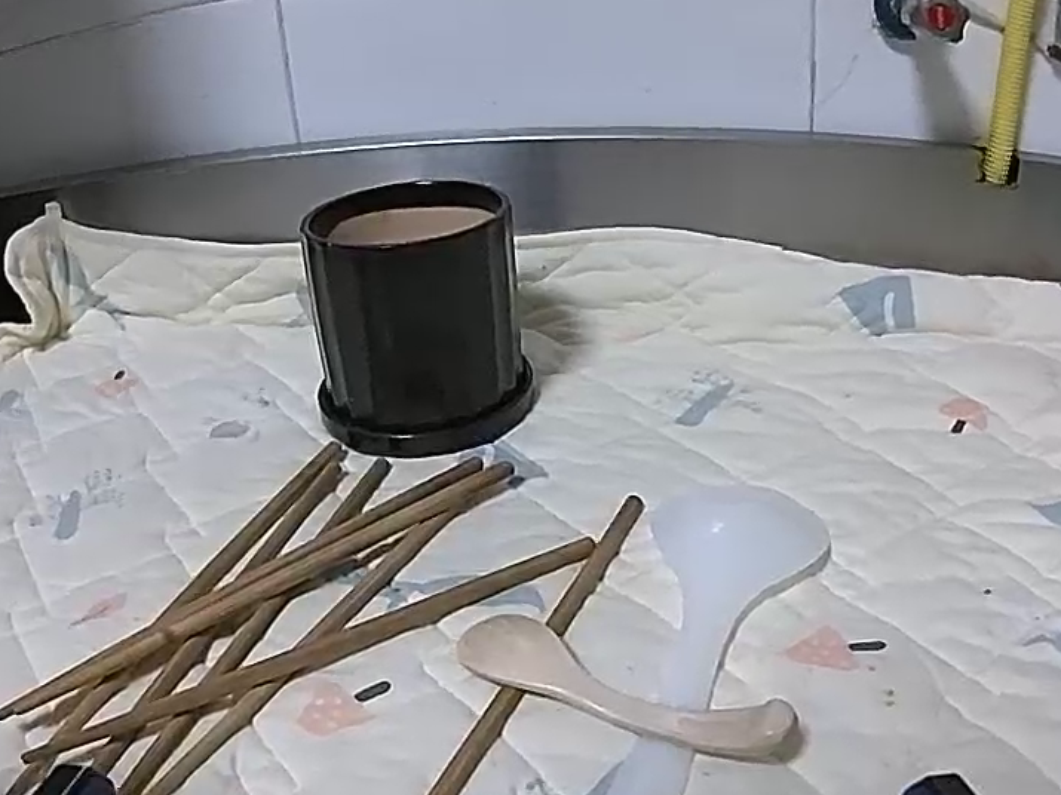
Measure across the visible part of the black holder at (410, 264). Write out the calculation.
Real size ≈ 9.5 cm
Edge pixels: (317, 329), (513, 309)
Size in the image = √((513 − 317)² + (329 − 309)²) = 197 px
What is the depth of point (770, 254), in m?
0.524
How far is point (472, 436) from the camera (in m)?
0.445
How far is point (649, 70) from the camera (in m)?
0.507
